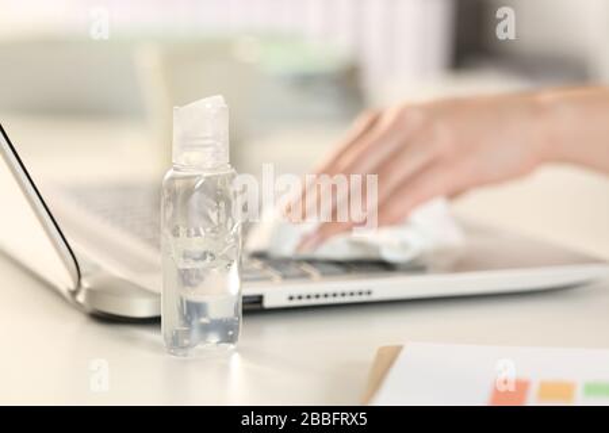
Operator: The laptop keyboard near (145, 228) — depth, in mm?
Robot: 1011 mm
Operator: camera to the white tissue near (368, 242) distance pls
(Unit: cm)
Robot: 93.8 cm
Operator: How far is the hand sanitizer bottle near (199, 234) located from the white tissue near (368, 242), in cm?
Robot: 13.5 cm
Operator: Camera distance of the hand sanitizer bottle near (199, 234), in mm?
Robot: 832 mm
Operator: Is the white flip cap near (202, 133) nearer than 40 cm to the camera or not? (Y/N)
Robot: N
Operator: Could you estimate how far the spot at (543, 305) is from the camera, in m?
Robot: 0.929 m
